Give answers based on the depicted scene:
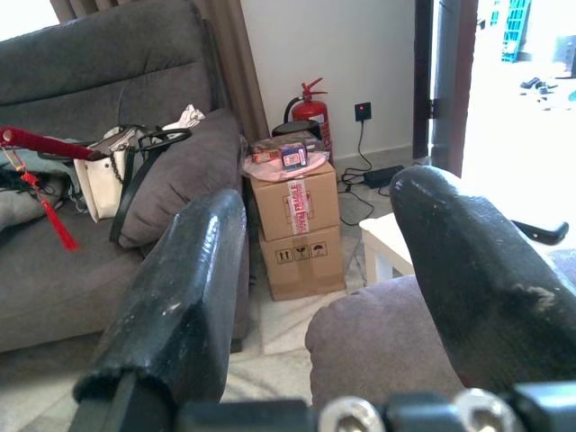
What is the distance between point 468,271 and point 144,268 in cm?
5.7

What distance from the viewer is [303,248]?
1046 millimetres

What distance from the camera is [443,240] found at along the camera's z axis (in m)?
0.072

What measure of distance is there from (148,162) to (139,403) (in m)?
0.861

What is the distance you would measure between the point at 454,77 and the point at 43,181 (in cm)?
104.4

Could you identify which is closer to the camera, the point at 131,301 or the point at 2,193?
the point at 131,301

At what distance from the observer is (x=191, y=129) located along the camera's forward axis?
1016mm

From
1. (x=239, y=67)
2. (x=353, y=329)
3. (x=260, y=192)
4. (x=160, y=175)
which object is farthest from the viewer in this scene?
(x=239, y=67)

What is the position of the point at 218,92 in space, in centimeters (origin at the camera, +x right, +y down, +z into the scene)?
(-23.0, -40.2, 120.0)

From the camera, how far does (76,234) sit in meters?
0.856

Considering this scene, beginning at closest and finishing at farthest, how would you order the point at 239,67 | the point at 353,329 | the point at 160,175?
the point at 353,329, the point at 160,175, the point at 239,67

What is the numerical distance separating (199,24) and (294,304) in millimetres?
929

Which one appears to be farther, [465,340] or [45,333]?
[45,333]

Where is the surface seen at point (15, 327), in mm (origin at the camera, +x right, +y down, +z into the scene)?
(-615, 257, 818)

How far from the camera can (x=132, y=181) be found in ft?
2.614

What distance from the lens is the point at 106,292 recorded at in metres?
0.800

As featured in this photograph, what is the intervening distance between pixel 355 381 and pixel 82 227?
0.803 meters

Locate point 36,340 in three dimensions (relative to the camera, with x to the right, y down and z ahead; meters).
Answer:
(-0.589, 0.298, 0.848)

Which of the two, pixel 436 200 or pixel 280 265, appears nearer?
pixel 436 200

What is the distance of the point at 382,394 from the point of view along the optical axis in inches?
11.37

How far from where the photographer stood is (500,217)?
2.66 inches

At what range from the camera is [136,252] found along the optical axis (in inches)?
31.52

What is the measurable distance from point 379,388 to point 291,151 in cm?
73.5
